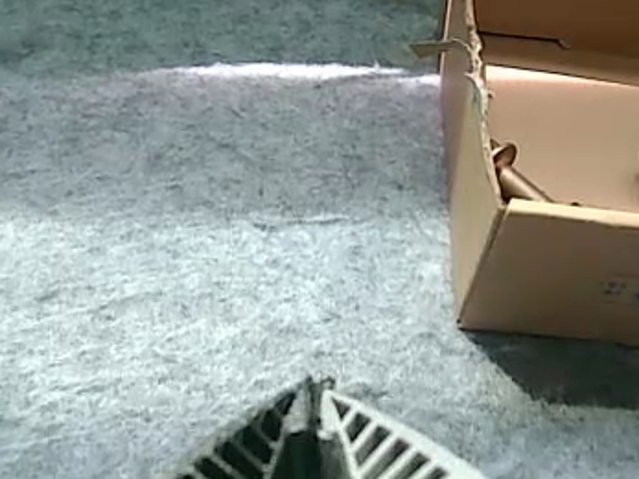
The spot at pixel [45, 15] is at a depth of 31.7 cm.
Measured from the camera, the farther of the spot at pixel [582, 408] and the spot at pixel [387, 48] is the spot at pixel [387, 48].
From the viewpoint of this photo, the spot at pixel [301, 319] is 23.5 cm away.
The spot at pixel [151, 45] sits 31.2 cm from the camera.
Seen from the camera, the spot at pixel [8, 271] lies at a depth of 23.6 cm.
